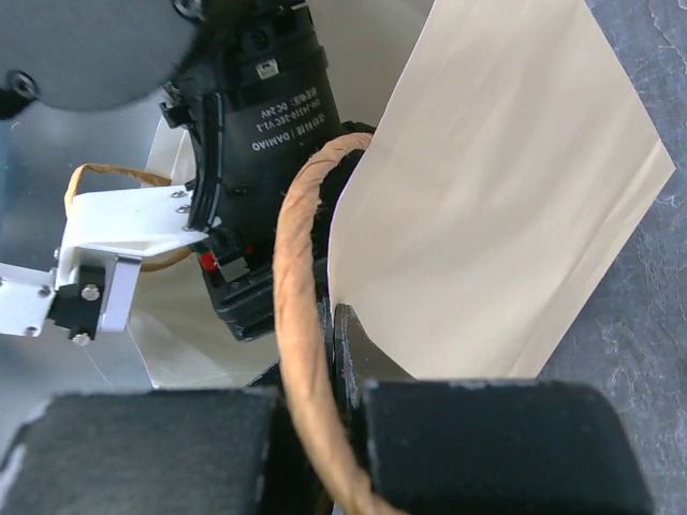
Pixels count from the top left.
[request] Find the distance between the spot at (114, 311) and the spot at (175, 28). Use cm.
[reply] I get 12.5 centimeters.
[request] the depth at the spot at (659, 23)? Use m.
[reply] 0.351 meters from the camera.
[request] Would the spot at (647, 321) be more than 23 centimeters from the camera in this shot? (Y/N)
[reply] Y
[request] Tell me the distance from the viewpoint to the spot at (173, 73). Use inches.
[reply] 3.0 inches or so.
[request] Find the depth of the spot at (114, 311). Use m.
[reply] Looks like 0.163 meters.
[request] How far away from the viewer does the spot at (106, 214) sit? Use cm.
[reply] Around 16.6 centimeters.
